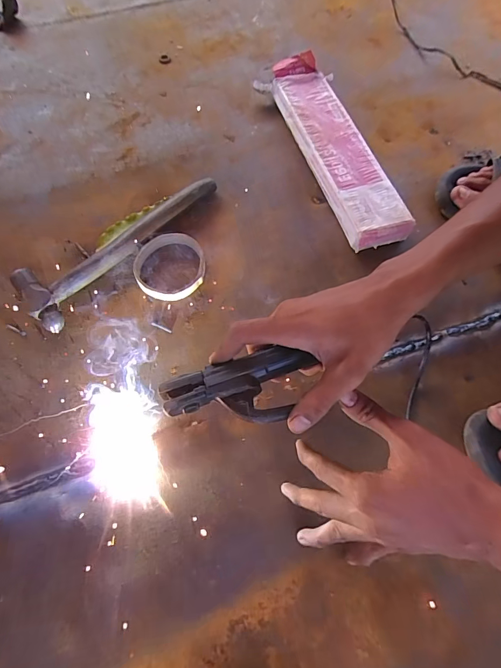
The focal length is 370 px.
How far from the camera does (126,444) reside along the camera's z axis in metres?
0.38

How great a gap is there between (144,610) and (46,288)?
338 mm

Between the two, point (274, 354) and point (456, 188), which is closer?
point (274, 354)

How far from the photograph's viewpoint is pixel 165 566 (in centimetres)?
34.6

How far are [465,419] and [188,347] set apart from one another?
312mm

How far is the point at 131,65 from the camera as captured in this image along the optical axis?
23.07 inches

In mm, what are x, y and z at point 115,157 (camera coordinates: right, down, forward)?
(-200, -262, 510)

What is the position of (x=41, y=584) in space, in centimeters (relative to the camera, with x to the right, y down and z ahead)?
(-18.4, 21.7, 33.4)

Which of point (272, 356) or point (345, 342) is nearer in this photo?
point (345, 342)

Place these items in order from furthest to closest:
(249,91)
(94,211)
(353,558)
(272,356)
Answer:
(249,91), (94,211), (353,558), (272,356)

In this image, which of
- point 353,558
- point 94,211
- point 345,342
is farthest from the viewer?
point 94,211

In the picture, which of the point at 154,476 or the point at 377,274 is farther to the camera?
the point at 154,476

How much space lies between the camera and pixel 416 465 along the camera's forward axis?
27.1 centimetres

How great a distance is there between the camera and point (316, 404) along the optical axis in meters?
0.28

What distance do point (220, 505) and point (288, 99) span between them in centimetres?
54.6

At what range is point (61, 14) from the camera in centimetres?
62.3

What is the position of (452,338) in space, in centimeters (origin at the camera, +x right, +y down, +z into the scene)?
(23.6, 0.2, 44.4)

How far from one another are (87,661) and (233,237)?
1.435ft

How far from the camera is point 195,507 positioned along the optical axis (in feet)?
1.20

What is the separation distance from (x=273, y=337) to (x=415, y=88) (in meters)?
0.58

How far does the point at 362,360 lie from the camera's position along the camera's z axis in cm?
28.0

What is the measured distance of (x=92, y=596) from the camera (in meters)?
0.33

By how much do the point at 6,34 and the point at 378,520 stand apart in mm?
907
